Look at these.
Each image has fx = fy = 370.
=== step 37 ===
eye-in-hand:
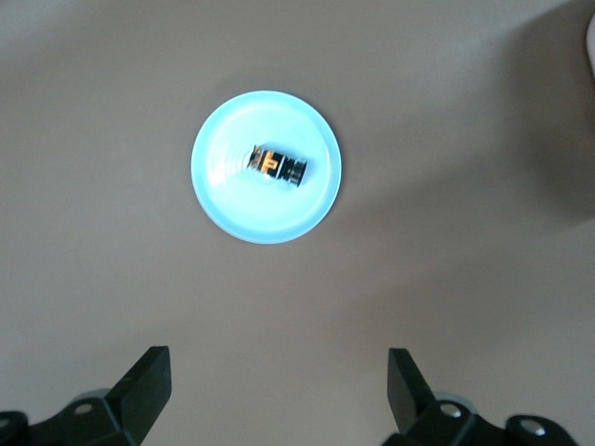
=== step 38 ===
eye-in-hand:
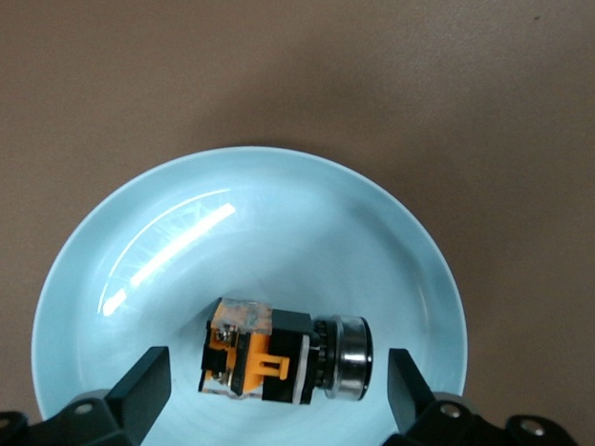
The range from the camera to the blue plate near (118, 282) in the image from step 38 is 16 cm.
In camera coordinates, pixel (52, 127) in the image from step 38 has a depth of 16 cm.
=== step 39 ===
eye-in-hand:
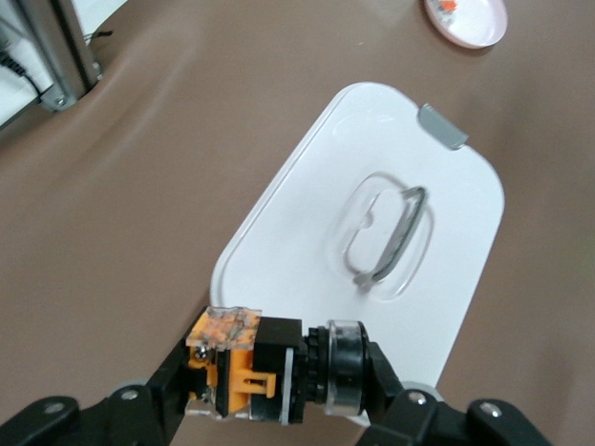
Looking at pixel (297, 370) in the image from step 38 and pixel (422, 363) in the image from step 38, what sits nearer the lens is pixel (297, 370) in the image from step 38.
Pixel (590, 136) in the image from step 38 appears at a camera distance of 17 cm.
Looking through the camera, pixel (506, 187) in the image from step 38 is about 17 cm away.
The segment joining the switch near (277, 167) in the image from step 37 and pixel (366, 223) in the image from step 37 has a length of 14 cm.
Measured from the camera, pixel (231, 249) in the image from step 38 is 16 cm away.
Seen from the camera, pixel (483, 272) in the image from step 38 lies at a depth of 18 cm.
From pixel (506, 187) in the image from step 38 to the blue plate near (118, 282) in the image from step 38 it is 18 cm.
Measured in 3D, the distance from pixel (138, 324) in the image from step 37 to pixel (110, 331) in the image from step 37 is 4 cm.
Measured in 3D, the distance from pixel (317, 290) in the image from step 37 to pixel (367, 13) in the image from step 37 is 35 cm.
